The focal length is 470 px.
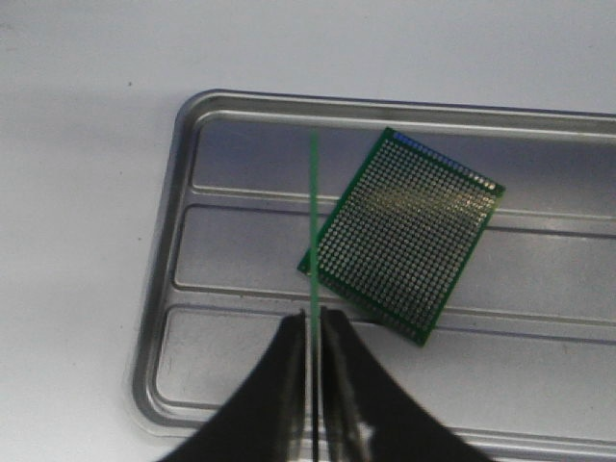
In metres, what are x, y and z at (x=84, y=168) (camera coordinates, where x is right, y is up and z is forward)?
(-0.103, 0.024, 0.223)

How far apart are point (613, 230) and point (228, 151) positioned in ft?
0.572

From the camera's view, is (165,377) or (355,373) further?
(165,377)

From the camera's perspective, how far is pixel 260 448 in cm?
6.4

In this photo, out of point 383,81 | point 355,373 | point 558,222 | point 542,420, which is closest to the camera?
point 355,373

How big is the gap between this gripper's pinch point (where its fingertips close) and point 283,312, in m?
0.081

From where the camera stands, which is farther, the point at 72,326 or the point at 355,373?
the point at 72,326

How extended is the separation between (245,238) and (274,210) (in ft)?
0.059

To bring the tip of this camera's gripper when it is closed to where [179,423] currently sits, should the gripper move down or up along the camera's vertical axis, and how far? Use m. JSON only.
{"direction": "down", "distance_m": 0.045}

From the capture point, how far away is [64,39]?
248 millimetres

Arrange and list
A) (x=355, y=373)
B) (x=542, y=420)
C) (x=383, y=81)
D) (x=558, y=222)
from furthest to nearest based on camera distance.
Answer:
(x=383, y=81) > (x=558, y=222) > (x=542, y=420) > (x=355, y=373)

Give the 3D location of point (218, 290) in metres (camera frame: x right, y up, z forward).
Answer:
(-0.037, -0.030, 0.200)

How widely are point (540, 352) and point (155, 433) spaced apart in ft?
0.506

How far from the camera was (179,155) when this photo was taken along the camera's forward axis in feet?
0.712

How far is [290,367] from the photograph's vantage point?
9.3 centimetres

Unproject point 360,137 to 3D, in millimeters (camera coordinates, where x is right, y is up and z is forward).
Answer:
(26, 39, 224)

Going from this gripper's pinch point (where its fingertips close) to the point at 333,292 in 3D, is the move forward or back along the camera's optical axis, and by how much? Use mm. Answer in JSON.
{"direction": "forward", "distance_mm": 82}

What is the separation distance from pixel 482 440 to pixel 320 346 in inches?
4.02

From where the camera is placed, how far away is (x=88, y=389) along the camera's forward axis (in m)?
0.189

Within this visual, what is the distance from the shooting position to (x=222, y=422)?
71mm

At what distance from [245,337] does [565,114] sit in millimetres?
175

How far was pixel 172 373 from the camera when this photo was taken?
188 mm

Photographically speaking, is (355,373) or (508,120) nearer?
(355,373)

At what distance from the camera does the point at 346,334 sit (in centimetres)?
9.9

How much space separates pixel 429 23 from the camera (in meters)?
0.250

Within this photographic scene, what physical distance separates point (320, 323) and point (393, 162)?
119 mm

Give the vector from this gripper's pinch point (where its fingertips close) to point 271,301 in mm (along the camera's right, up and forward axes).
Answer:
(-17, -2, 81)
